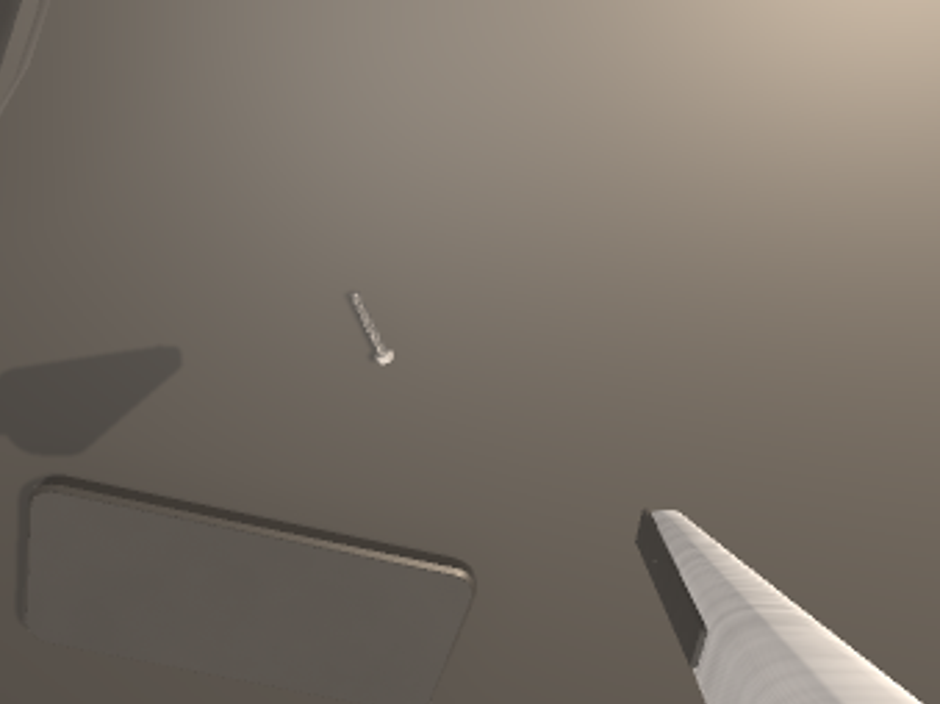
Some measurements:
- Which way is pixel [752, 117] from the fingertips, left or right, and how far? Report lengths in cm. No need to be exact. Leave out the unit. Use signs: + is right.
= +11
- wrist view, fingers at pixel [284, 153], up or down?
= up
- What's the fingertip-to-target distance if the target is the bolt at [381, 347]? Report lengths in cm. No need to be exact. Leave out the unit.
= 12
- On the wrist camera, does the arm need to shift up or down to be pointed dead at pixel [752, 117]?
= up
- Tell me the along-axis distance from the gripper's tips to pixel [284, 153]. Report lengths in cm. No need to be exact. Leave out the unit.
= 12
